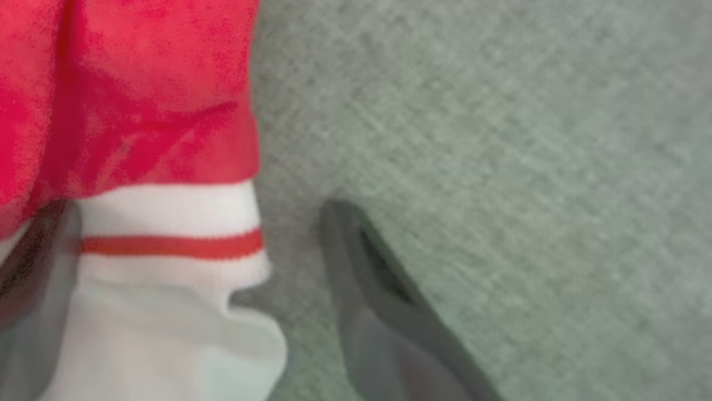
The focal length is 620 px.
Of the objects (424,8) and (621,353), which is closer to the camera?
(424,8)

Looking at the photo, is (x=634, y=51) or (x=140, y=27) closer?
(x=140, y=27)

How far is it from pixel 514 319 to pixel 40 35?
82mm

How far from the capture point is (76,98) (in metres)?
0.077

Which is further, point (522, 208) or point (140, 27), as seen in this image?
point (522, 208)

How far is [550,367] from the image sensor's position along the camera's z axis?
109mm

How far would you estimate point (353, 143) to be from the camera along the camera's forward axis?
0.291 ft

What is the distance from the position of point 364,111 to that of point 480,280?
32 millimetres

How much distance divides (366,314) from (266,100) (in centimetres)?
3.1

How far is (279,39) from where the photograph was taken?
0.264 ft

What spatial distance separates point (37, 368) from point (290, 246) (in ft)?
0.131

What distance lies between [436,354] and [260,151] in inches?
1.35

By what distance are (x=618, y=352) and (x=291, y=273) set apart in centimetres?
5.5

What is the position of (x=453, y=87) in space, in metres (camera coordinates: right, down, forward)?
(0.013, -0.016, 0.090)

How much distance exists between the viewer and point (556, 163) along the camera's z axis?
0.323ft

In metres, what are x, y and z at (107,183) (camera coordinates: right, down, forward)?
(-0.035, -0.002, 0.082)

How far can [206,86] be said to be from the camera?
77mm

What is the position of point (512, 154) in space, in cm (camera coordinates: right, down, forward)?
(2.1, -0.7, 9.6)

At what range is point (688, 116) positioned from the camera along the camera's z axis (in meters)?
0.102

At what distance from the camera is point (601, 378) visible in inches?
4.44

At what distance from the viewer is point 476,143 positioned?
94 millimetres
